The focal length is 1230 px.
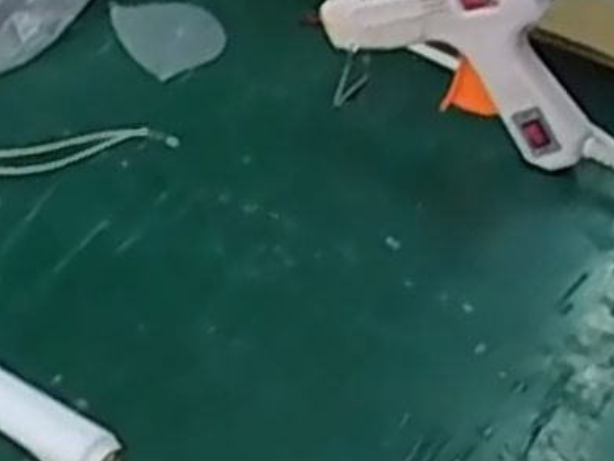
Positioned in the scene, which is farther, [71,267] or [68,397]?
[71,267]

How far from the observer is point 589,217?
0.592 meters

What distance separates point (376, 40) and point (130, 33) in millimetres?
155

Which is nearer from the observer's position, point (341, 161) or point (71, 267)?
point (71, 267)

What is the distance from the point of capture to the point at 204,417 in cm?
47.9

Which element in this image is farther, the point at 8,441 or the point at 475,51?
the point at 475,51

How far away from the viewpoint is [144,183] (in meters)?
0.601

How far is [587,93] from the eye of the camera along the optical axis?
0.614m

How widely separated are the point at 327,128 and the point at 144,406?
205 millimetres

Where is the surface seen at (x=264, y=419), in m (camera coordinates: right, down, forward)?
(-0.016, 0.072, 0.477)

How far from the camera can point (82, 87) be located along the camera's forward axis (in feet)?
2.165

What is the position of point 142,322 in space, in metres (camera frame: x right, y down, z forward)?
(-0.068, 0.038, 0.520)

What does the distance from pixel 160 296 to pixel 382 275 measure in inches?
3.84

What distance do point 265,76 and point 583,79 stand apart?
16.9 cm

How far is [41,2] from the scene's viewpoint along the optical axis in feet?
2.254

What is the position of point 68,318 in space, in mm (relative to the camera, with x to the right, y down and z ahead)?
(-98, 36, 522)

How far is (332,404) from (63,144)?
0.700 feet

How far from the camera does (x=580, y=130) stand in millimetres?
602

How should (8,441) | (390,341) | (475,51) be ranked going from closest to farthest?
(8,441), (390,341), (475,51)

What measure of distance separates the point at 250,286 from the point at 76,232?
0.296 feet

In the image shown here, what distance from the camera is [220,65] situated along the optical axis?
67.6 centimetres

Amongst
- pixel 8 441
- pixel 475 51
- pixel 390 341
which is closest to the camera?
pixel 8 441

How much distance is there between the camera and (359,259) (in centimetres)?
55.3
